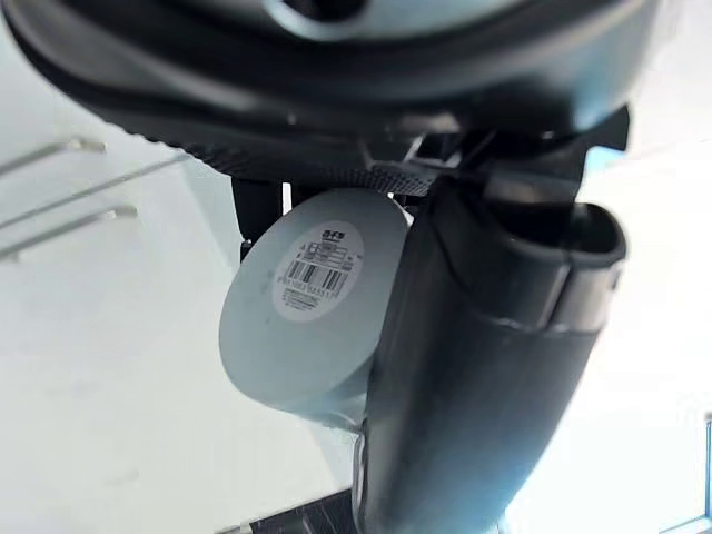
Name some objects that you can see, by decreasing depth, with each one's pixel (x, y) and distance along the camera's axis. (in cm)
- metal rod: [90, 220]; 31.2 cm
- metal rod: [72, 144]; 29.3 cm

